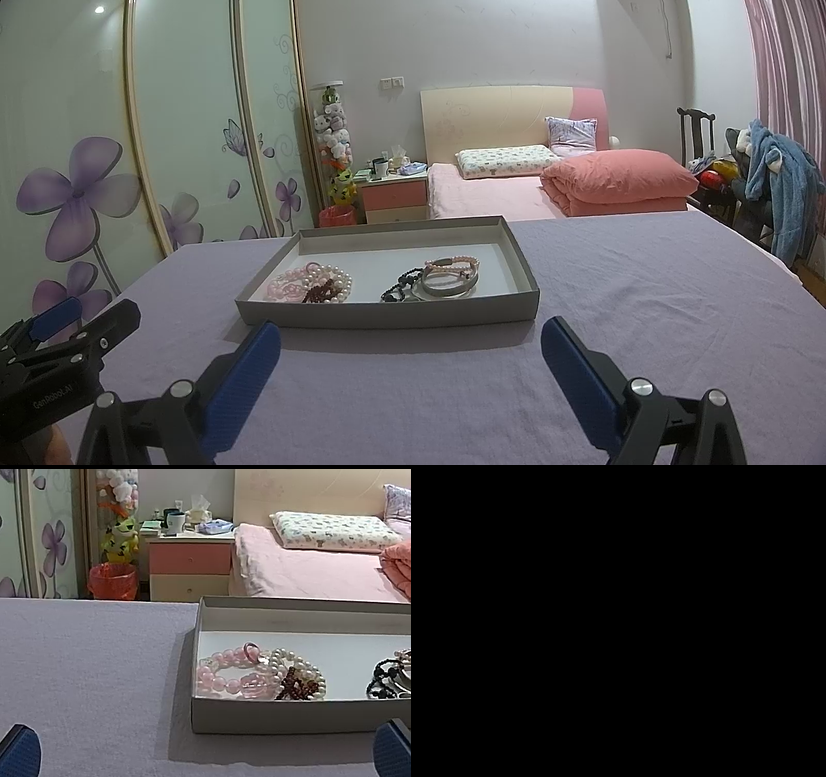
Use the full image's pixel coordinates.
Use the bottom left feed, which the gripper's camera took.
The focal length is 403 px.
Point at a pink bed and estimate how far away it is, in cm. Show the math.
Pixel: (372, 566)
Endpoints: (234, 559), (381, 571)
Apparent size = √((381 − 234)² + (571 − 559)²) = 147 px
True size ≈ 68.1 cm
Depth = focal length × true size / apparent size = 403 × 68.1 / 147 = 186.7 cm
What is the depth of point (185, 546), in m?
2.064
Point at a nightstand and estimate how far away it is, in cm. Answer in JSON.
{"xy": [188, 559], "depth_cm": 208.7}
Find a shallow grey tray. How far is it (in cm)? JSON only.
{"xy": [352, 717], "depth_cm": 28.8}
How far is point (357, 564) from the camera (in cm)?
175.1
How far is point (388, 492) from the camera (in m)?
2.144
